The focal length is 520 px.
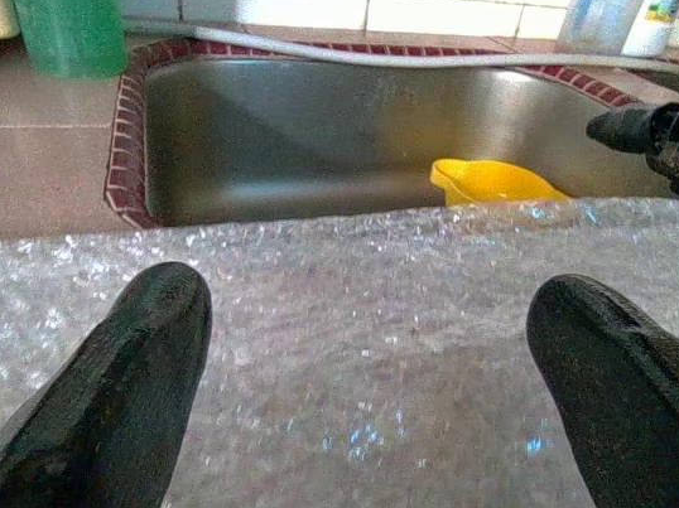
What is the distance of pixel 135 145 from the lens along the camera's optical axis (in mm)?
268

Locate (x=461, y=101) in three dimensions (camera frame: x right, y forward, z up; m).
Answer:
(0.125, 0.527, 0.157)

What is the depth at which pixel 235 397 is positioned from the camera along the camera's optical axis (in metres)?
0.120

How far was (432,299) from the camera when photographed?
15.7cm

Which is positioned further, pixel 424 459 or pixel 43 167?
pixel 43 167

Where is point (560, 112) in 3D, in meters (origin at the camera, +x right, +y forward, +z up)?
(0.217, 0.501, 0.138)

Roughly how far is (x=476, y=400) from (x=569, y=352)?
4.5 cm

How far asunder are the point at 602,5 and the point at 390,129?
9.46 inches

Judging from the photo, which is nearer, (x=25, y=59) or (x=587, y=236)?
(x=587, y=236)

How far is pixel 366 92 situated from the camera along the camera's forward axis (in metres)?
0.494

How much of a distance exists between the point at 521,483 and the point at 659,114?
0.927ft

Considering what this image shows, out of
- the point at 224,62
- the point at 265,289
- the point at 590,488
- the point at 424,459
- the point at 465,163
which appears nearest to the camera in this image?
the point at 590,488

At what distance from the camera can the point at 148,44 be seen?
0.406 m

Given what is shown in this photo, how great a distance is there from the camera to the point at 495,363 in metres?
0.139

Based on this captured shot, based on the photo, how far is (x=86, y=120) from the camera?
0.901ft

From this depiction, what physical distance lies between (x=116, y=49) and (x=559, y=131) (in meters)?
0.401

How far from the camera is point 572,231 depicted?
0.632ft

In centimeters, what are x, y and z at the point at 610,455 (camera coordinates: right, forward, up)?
(4.1, 7.6, -3.1)

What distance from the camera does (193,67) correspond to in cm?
42.7

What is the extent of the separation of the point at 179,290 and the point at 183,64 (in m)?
0.382

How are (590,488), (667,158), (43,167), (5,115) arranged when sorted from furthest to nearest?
(667,158), (5,115), (43,167), (590,488)

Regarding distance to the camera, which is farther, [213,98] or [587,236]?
[213,98]
